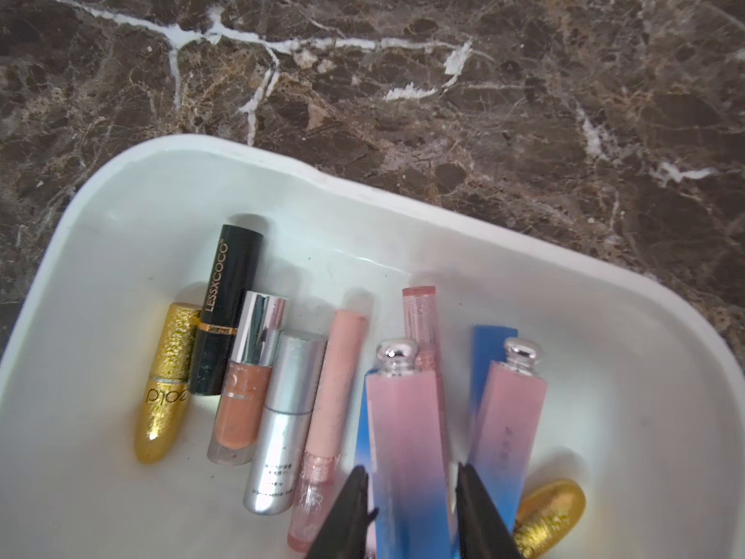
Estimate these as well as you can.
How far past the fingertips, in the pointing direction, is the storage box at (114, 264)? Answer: 0.058 meters in the pointing direction.
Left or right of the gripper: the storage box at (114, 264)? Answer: Left.
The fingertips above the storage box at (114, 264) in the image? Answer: No.
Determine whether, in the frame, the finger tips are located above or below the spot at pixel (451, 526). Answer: The finger tips appear above the spot at pixel (451, 526) in the frame.
